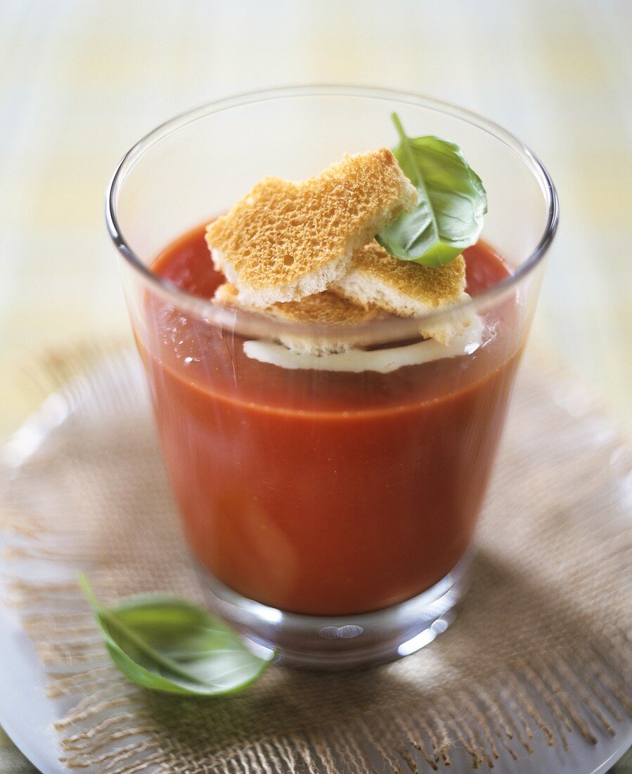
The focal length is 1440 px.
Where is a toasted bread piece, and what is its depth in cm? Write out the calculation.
Position in the image: (307, 226)
Edge pixels: (223, 273), (403, 174)
Span in the image = sqrt((403 - 223)**2 + (273 - 174)**2) = 205 px
Physical span ~ 3.8 cm
Depth = focal length * physical span / span in the image = 1440 * 3.8 / 205 = 26.7 cm
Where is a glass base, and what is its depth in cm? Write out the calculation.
Position in the image: (345, 628)
Edge pixels: (224, 619), (454, 617)
Span in the image = sqrt((454 - 224)**2 + (619 - 617)**2) = 230 px
Physical span ~ 4.9 cm
Depth = focal length * physical span / span in the image = 1440 * 4.9 / 230 = 30.7 cm
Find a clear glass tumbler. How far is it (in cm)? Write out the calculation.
Position in the image: (324, 440)
Edge pixels: (296, 91), (352, 663)
Span in the image = sqrt((352 - 296)**2 + (663 - 91)**2) = 575 px
Physical span ~ 11.3 cm
Depth = focal length * physical span / span in the image = 1440 * 11.3 / 575 = 28.3 cm
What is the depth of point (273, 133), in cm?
31.5
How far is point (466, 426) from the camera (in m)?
0.273
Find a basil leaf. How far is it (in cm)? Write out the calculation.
Position in the image: (175, 646)
Edge pixels: (84, 592), (256, 677)
Span in the image = sqrt((256 - 84)**2 + (677 - 592)**2) = 192 px
Physical span ~ 3.9 cm
Depth = focal length * physical span / span in the image = 1440 * 3.9 / 192 = 29.2 cm
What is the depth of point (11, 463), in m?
0.339
